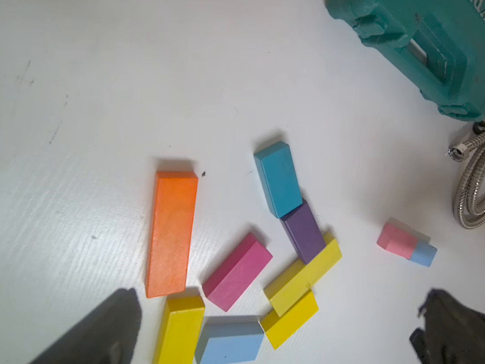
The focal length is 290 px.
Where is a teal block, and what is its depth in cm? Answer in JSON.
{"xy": [276, 179], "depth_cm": 25.7}
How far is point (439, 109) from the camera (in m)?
0.367
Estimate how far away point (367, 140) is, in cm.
32.3
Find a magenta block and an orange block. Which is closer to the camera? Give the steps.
Magenta block: at (237, 272), depth: about 25.7 cm
Orange block: at (171, 235), depth: about 21.8 cm
Comparison: 21.8 < 25.7
Closer: orange block
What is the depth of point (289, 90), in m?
0.259
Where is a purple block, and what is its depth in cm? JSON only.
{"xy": [302, 230], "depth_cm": 28.8}
